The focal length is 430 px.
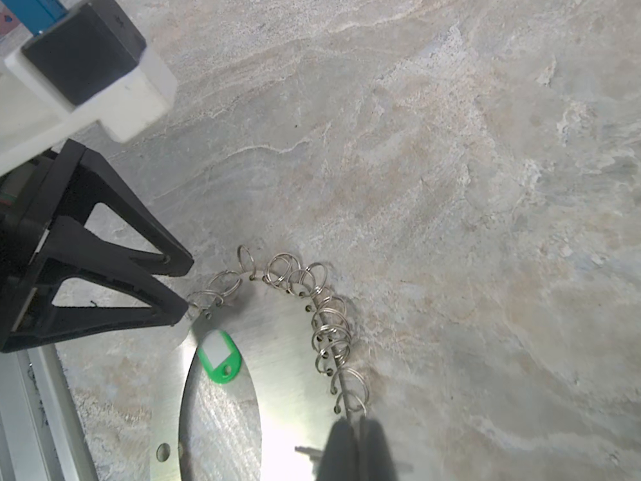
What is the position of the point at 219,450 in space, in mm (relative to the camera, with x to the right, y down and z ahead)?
(-58, 113, 272)

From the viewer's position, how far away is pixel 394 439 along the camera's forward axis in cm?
24.1

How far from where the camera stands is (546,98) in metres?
0.28

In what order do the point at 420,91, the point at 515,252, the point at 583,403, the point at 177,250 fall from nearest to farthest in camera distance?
the point at 583,403, the point at 515,252, the point at 177,250, the point at 420,91

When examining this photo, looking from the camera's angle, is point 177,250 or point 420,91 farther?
point 420,91

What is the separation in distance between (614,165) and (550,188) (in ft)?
0.13

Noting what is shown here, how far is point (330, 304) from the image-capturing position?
27.9cm

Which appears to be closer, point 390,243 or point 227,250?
point 390,243

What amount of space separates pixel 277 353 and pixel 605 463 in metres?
0.18

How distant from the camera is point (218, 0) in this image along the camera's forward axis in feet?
1.42

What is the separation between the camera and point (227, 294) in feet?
1.01

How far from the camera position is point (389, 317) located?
0.26 meters

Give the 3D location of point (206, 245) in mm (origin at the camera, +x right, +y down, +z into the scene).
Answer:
(-82, 2, 329)

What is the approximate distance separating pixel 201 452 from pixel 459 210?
207 mm

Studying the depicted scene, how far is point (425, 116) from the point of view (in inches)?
12.02

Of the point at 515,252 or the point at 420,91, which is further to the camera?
the point at 420,91

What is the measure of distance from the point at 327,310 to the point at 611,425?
0.529 ft

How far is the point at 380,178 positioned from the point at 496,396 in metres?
0.15

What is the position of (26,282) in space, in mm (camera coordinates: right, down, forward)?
(-125, 16, 202)

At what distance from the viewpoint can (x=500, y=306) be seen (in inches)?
9.63

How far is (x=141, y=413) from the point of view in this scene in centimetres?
29.8

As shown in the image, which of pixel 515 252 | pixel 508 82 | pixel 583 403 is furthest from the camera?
pixel 508 82

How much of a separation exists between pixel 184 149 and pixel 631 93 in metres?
0.34
